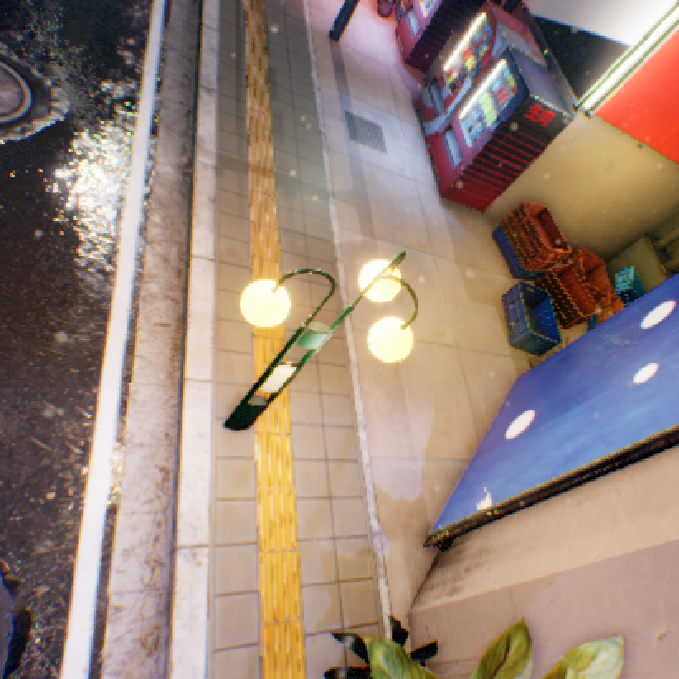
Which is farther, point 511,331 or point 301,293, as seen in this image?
point 511,331

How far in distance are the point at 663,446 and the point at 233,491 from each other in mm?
3230

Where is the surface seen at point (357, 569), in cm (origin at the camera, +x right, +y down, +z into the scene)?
(18, 196, 461)

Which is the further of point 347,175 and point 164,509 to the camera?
point 347,175

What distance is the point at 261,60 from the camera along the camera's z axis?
7808 mm

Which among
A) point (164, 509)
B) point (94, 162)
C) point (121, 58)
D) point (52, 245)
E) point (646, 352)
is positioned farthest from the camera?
point (121, 58)

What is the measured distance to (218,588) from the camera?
409 cm

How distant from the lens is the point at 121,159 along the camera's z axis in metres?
6.00

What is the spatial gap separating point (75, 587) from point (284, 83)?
6755mm

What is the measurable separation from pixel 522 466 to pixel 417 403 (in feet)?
5.55

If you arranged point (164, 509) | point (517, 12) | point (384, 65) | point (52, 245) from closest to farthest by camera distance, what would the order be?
point (164, 509) → point (52, 245) → point (517, 12) → point (384, 65)

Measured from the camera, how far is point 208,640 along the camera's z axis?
12.8 feet

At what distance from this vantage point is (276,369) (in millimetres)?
3943

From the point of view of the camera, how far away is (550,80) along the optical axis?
7419 mm

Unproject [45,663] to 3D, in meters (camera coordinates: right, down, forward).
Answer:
(-1.81, 2.03, 3.68)

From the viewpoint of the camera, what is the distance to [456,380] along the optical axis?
6326mm

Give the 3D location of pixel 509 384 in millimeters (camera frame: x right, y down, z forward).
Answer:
(2263, 582, 6745)

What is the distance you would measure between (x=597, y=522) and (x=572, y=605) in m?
0.53

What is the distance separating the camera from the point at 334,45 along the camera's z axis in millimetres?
9118

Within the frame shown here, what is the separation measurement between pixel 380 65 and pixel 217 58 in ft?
11.5

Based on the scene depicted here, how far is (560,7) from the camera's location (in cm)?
731

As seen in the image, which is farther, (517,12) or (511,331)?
(517,12)

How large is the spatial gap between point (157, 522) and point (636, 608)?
3.39 meters
